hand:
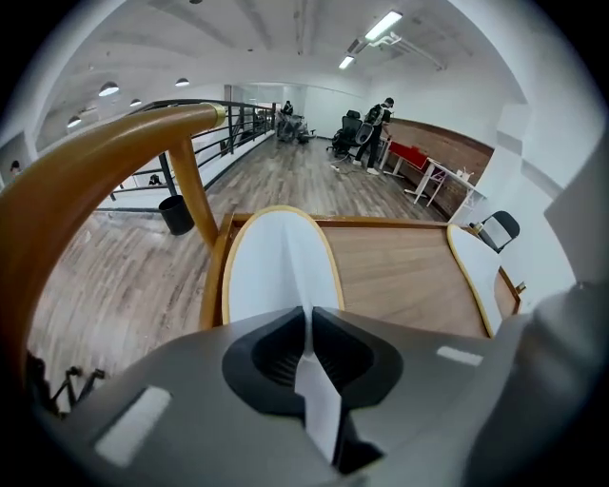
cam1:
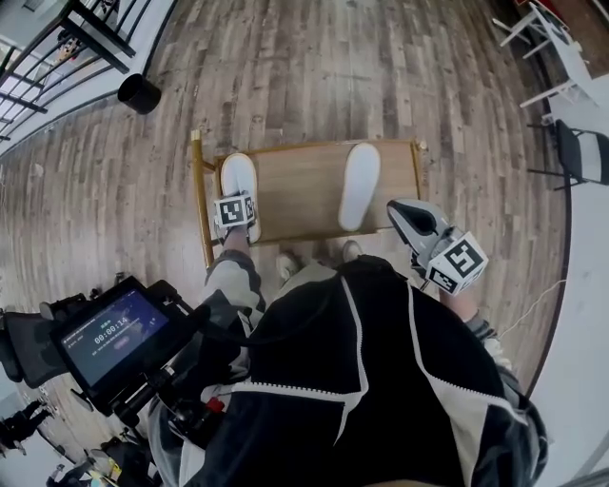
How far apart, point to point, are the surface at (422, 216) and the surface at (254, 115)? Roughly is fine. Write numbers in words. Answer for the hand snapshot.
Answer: Four hundred centimetres
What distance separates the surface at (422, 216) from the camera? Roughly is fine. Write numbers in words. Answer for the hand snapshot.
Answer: One hundred seventy-eight centimetres
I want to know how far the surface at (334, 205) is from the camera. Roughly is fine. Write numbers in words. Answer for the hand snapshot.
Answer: One hundred fifty-five centimetres
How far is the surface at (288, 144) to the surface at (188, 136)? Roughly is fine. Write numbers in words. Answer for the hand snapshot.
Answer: Four hundred forty-one centimetres
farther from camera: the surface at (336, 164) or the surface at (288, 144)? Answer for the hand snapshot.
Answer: The surface at (288, 144)
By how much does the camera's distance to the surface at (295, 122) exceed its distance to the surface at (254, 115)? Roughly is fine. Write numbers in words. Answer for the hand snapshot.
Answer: Sixty-two centimetres
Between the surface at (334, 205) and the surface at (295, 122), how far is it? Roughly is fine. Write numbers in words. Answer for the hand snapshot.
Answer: Three hundred thirty centimetres
